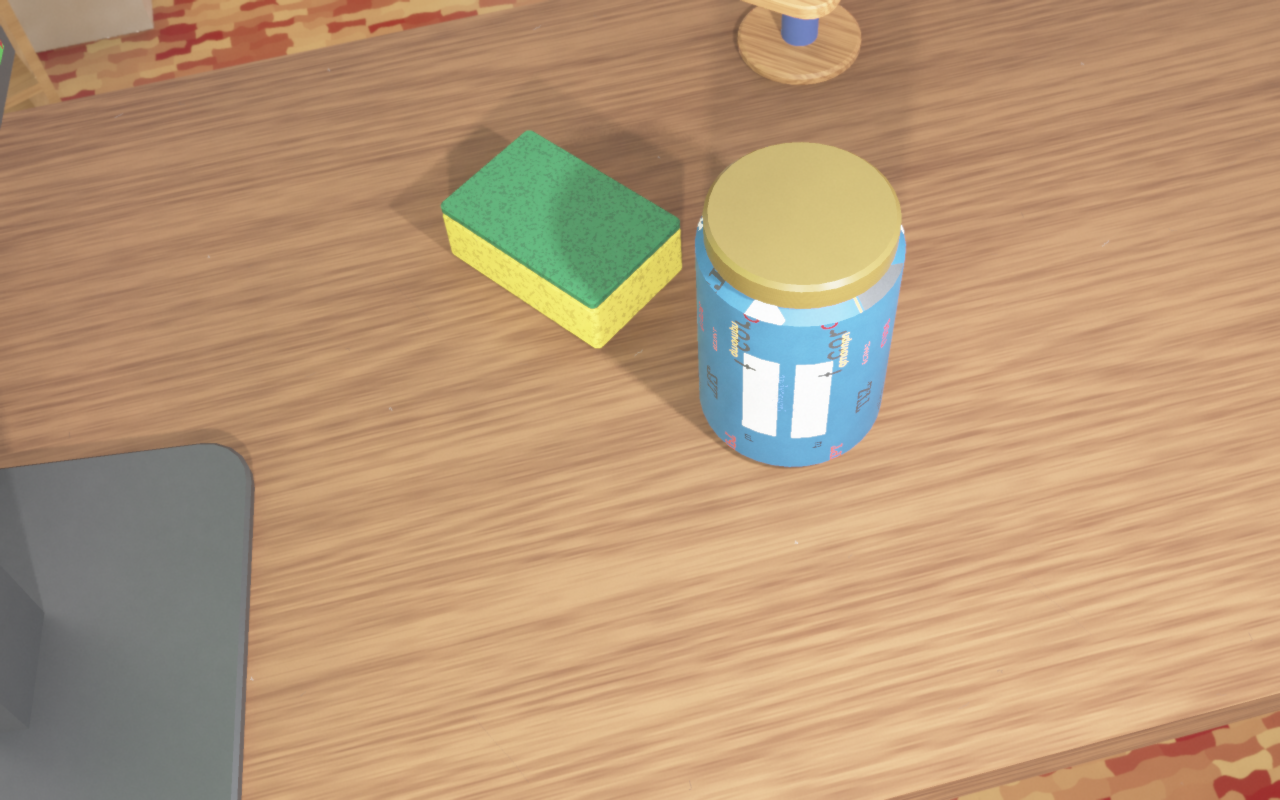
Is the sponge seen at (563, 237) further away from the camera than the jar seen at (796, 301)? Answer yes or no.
yes
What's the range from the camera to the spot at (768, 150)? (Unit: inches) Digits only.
23.6
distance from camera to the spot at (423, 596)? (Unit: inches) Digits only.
25.2
